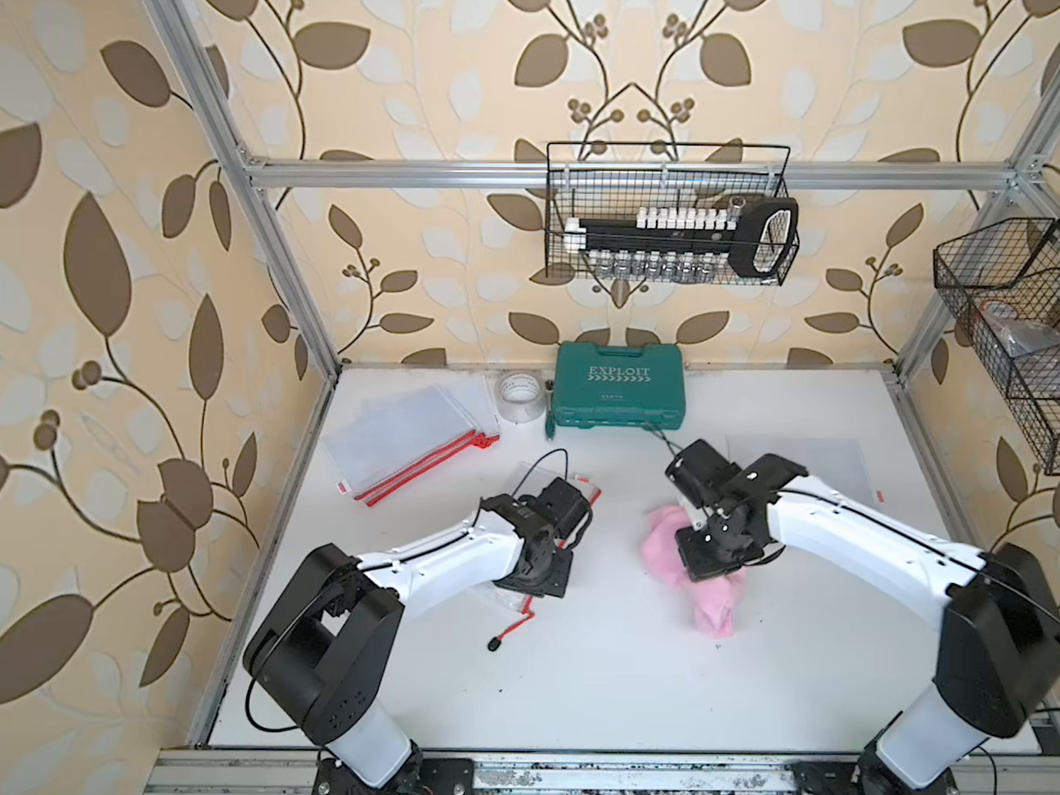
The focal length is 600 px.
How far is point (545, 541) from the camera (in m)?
0.66
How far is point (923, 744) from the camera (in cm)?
58.7
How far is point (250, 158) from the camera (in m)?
0.92
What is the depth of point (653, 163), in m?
0.93
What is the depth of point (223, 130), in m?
0.88
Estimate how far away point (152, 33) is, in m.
0.77
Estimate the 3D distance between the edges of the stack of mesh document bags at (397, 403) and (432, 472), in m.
0.17
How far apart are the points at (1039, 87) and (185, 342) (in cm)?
124.5
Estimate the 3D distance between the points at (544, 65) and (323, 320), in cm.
64.4
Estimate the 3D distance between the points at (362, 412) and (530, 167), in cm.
55.6
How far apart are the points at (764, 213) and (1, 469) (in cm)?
90.1
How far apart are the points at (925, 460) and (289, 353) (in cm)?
120.4
